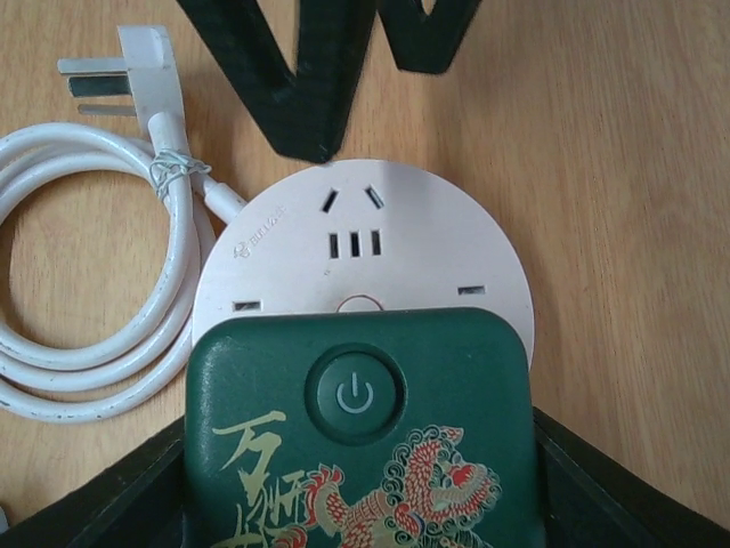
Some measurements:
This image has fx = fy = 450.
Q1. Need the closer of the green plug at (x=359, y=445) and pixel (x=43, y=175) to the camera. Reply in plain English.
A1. The green plug at (x=359, y=445) is closer to the camera.

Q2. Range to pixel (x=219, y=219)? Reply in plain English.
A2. About 0.169 m from the camera.

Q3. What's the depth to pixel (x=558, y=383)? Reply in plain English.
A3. The camera is 0.152 m from pixel (x=558, y=383).

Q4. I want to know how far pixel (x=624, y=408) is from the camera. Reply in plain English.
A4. 0.149 m, roughly.

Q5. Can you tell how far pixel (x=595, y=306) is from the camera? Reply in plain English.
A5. 0.156 m.

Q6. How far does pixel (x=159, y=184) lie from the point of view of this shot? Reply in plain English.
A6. About 0.151 m from the camera.

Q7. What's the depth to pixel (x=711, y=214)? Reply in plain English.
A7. Roughly 0.160 m.

